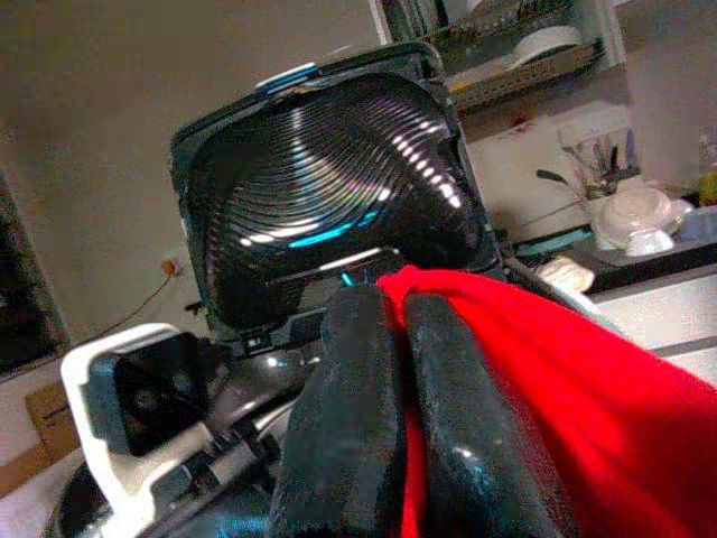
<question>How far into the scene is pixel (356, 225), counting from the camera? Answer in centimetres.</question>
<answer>The depth is 66.3 cm.</answer>
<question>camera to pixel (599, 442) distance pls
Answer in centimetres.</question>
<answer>Roughly 8.1 cm.</answer>
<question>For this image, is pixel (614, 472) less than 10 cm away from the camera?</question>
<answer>Yes.</answer>
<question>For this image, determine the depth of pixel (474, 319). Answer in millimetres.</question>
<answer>Estimated at 91 mm.</answer>
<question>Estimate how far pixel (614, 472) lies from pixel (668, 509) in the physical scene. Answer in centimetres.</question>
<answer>0.9 cm</answer>
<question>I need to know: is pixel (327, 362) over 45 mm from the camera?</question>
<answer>Yes.</answer>
